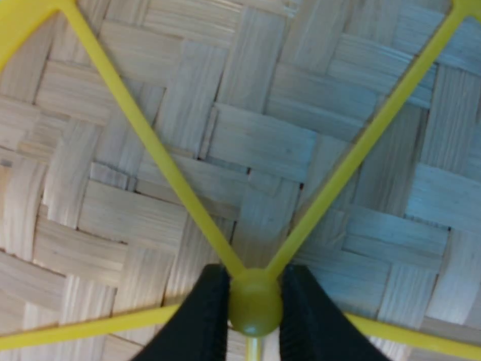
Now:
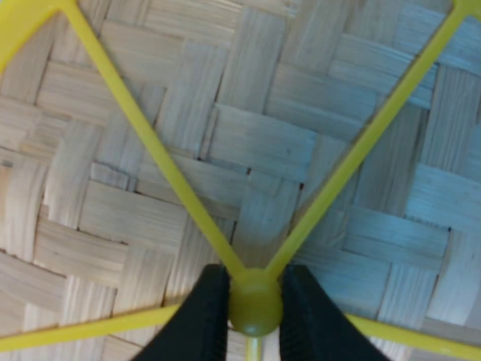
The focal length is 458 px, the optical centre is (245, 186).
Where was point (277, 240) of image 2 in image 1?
moved
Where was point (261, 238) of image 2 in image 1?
moved
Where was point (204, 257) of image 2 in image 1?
moved
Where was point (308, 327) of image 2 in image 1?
on the gripper
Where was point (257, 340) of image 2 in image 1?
moved
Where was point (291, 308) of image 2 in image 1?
on the gripper
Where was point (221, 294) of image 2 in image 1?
on the gripper
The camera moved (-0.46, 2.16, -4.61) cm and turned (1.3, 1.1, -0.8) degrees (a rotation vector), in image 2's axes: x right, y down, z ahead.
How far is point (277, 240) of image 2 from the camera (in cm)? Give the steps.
Same point in image 1: it moved, so can't triangulate
Depth by eye ≈ 12.4 cm
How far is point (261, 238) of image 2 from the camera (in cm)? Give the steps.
Same point in image 1: it moved, so can't triangulate
Depth by eye ≈ 12.4 cm
